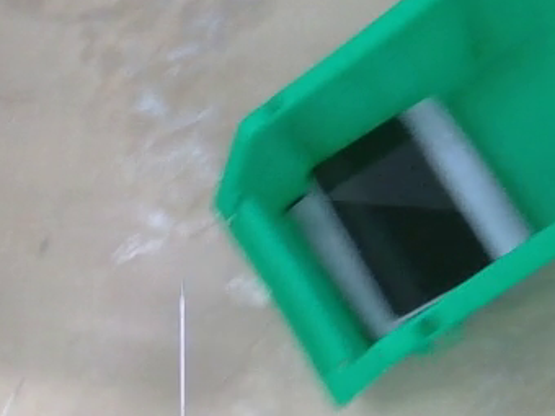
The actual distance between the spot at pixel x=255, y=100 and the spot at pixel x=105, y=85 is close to 10.1 cm.
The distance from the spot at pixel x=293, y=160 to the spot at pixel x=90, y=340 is 15.7 cm.
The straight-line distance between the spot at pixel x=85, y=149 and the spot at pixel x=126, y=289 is 9.5 cm.
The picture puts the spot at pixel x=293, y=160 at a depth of 35.8 cm.
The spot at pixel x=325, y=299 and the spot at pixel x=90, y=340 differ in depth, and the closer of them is the spot at pixel x=325, y=299.
